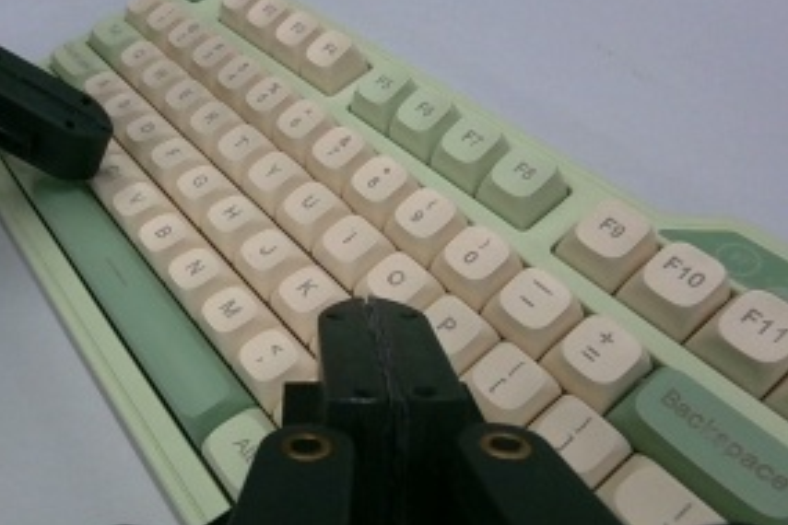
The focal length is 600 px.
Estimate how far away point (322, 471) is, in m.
0.066
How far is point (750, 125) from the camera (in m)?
0.201
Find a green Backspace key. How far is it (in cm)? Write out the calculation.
Location: (728, 449)
Edge pixels: (694, 489), (745, 417)
Span in pixels = sqrt((745 - 694)^2 + (489 - 417)^2) = 88 px
Physical span: about 1.8 cm
Distance from the camera = focal length * physical span / span in pixels = 600 * 1.8 / 88 = 12.3 cm
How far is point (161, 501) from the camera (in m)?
0.159
